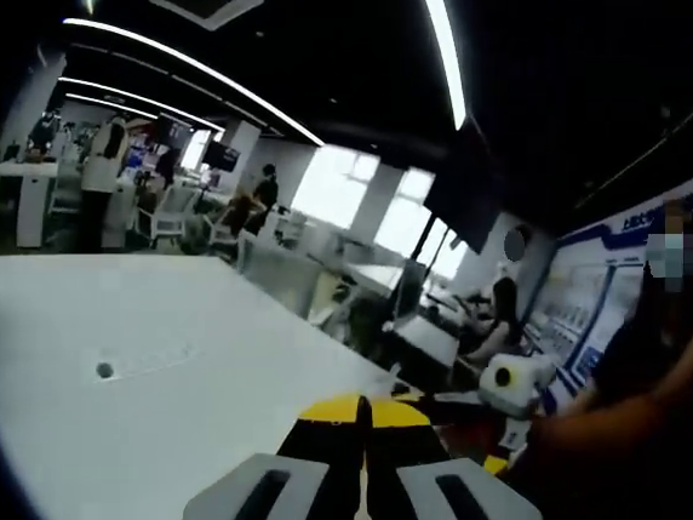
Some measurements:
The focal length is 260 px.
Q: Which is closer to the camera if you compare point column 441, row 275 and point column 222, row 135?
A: Pretty sure it's point column 441, row 275.
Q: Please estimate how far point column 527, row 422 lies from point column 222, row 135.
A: Straight line: 22.1 feet.
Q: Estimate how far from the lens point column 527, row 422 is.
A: Estimated at 0.6 feet.
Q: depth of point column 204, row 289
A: Approximately 2.6 feet.
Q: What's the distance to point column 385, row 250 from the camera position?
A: Roughly 15.3 feet.
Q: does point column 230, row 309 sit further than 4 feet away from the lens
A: No
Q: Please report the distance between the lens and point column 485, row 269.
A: Estimated at 12.9 feet.
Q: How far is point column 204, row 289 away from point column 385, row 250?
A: ~13.4 feet
